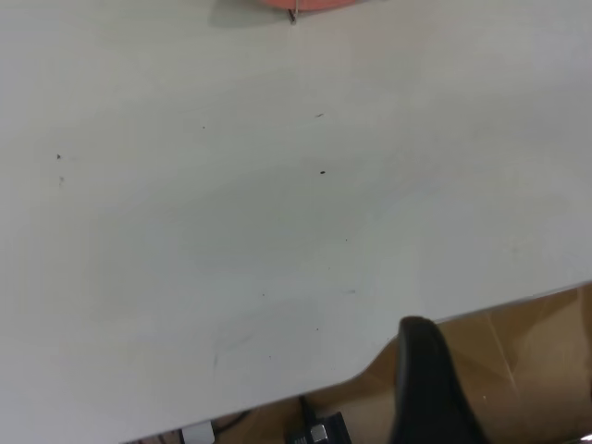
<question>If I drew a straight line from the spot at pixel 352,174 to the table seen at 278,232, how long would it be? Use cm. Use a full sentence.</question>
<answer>The straight-line distance between the spot at pixel 352,174 and the table seen at 278,232 is 7.6cm.</answer>
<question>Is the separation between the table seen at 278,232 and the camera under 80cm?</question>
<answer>Yep.</answer>
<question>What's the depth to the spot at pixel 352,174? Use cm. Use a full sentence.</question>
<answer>Seen from the camera, the spot at pixel 352,174 lies at a depth of 45.0cm.</answer>
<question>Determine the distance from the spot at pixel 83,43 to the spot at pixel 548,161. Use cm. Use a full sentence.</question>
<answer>Between the spot at pixel 83,43 and the spot at pixel 548,161, the distance is 39.8cm.</answer>
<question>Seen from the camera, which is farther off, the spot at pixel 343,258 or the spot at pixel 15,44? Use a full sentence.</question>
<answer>When the spot at pixel 343,258 and the spot at pixel 15,44 are compared by camera distance, the farther is the spot at pixel 15,44.</answer>
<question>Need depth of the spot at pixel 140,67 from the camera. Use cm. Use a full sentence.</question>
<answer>The camera sees the spot at pixel 140,67 at a depth of 48.5cm.</answer>
